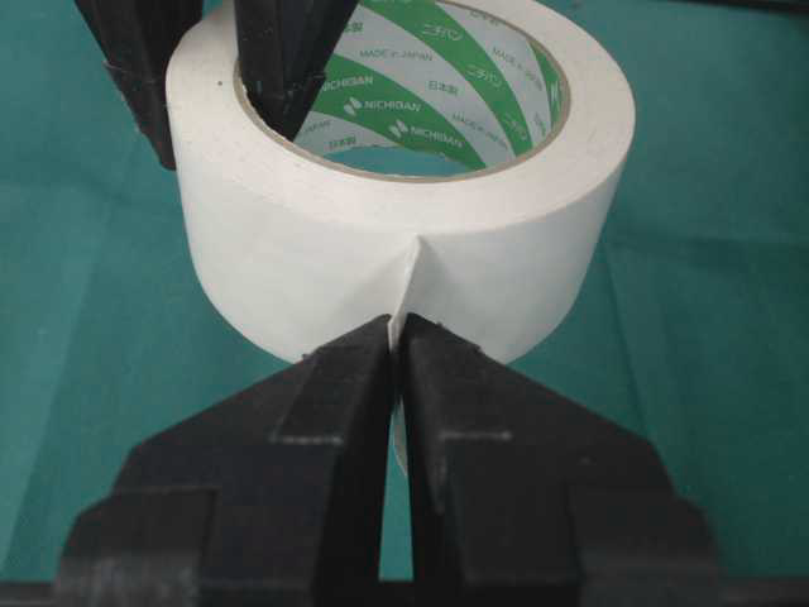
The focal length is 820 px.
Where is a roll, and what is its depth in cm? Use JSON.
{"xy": [310, 245], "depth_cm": 13.4}
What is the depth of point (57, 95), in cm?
44.0
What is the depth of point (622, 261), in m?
0.409
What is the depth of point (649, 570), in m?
0.073
